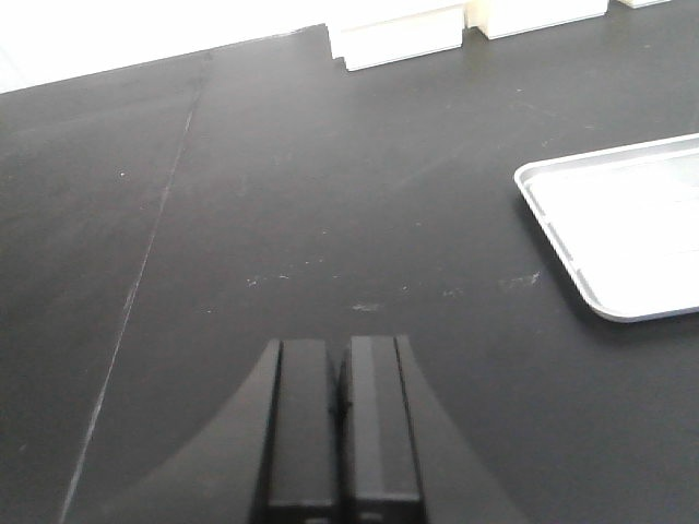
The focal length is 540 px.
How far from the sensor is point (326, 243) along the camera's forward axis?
1.190ft

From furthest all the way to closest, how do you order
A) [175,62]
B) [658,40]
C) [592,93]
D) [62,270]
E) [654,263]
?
[175,62] > [658,40] > [592,93] > [62,270] > [654,263]

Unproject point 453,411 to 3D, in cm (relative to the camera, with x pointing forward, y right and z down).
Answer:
(24.6, 5.3, 7.9)

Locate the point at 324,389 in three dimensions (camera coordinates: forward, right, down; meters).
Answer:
(0.096, -0.002, 0.027)

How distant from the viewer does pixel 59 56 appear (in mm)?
767

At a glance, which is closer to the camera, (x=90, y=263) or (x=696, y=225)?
(x=696, y=225)

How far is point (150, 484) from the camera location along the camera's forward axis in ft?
0.225

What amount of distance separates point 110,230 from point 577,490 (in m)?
0.367

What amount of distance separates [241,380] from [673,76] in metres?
0.426

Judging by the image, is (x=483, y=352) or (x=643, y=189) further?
(x=643, y=189)

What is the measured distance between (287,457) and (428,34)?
568mm

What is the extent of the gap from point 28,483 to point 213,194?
0.803 ft

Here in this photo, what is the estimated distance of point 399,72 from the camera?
0.572m

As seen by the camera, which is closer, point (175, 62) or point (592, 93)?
point (592, 93)

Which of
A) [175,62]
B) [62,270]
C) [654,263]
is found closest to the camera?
[654,263]

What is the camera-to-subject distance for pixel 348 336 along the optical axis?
293 millimetres

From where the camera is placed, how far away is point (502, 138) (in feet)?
1.399

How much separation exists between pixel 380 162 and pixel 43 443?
11.61 inches

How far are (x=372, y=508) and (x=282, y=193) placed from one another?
363 millimetres

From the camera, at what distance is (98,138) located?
58.9cm

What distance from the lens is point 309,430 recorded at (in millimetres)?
86

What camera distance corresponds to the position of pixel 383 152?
446 mm

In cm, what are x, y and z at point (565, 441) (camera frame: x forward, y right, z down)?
(22.5, 9.4, 8.5)
